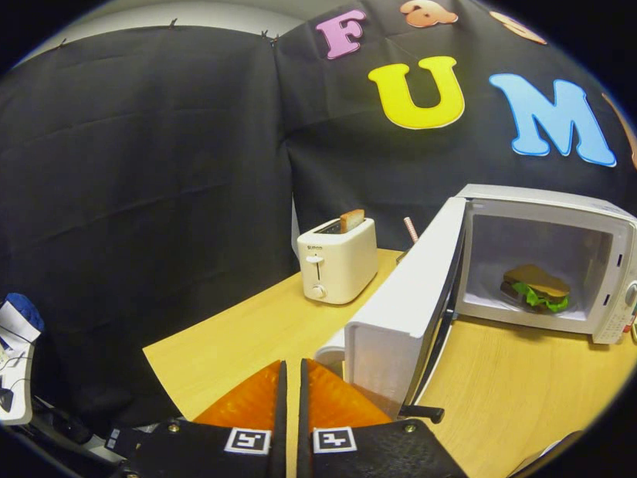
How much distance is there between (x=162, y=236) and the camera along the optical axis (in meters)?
0.68

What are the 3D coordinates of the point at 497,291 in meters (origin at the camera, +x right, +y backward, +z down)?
(0.323, -0.360, 0.095)

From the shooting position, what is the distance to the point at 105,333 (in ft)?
1.74

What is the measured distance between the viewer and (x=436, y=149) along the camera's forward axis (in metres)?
0.64

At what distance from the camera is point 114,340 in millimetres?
551

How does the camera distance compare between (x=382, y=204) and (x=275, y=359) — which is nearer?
(x=275, y=359)

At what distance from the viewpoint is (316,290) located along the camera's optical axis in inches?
19.95

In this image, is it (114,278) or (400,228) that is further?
(400,228)

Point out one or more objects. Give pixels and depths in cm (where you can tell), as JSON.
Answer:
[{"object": "white cup", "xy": [331, 354], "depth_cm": 12.3}, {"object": "sandwich", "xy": [535, 287]}, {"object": "white microwave", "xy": [623, 230]}, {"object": "wooden table", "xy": [515, 392]}, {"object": "white toaster", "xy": [337, 259], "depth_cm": 47.3}]

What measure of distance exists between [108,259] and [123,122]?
0.49m

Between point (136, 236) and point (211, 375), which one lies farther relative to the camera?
point (136, 236)

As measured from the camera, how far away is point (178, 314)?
2.373 feet

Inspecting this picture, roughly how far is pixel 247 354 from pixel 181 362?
12.6 centimetres

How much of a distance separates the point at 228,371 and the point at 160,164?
27.46 inches

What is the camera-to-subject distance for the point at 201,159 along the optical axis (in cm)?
74.1

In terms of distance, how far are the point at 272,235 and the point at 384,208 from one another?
0.44 m

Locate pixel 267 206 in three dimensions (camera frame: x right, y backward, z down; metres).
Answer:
(-0.192, -0.948, -0.145)

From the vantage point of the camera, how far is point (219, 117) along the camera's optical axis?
2.490 feet
